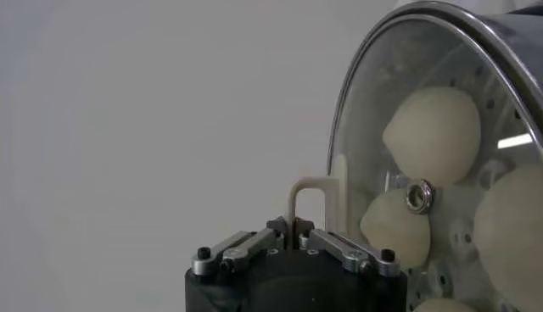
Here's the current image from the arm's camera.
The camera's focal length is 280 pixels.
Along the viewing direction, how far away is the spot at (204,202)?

~50.8cm.

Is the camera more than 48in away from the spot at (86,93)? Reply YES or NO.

NO.

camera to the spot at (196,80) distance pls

~53.3cm.

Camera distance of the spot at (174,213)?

~50.7cm.

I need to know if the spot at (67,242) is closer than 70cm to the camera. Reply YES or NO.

YES.

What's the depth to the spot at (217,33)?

~54.9cm.

